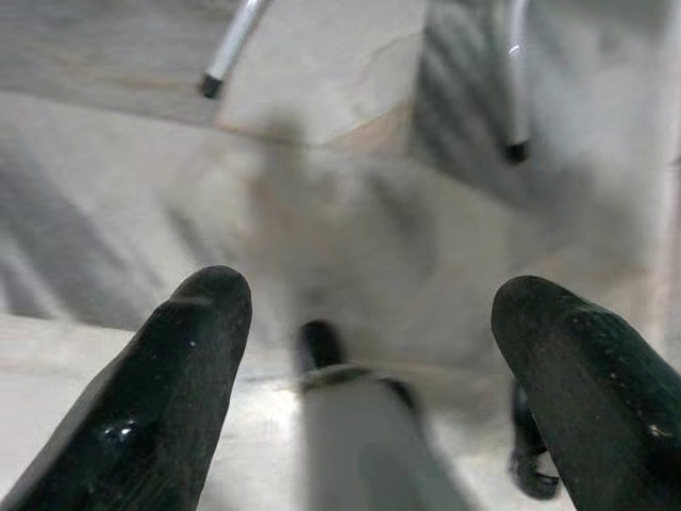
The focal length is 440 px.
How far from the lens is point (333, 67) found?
0.663 metres

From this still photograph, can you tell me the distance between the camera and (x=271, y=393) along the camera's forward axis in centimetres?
60.2

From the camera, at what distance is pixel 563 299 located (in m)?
0.082

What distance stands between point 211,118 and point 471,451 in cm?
61.9

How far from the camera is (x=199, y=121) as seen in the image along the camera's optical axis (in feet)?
2.066

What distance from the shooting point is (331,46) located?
2.185 feet

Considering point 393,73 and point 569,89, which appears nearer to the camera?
point 393,73

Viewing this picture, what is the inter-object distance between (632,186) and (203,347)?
868mm

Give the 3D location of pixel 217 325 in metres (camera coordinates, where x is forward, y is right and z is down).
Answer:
(0.077, -0.023, 0.013)

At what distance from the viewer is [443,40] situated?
69.0 cm

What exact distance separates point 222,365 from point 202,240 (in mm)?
570

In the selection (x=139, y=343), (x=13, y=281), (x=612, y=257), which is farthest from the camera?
(x=612, y=257)

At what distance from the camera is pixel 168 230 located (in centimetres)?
61.4

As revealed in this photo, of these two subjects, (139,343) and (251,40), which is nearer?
(139,343)

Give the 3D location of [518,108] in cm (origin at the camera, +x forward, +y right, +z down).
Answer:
(67.7, 27.1, -23.3)

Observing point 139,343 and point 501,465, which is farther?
point 501,465

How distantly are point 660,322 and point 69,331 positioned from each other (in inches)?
35.22

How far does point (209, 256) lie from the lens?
0.615 m

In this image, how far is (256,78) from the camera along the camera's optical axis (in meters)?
0.646

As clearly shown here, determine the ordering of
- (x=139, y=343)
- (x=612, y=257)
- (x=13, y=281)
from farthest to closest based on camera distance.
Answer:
(x=612, y=257)
(x=13, y=281)
(x=139, y=343)

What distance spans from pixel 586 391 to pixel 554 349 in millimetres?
11

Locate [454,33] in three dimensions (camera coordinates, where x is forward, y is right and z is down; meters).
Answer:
(0.695, 0.175, -0.360)
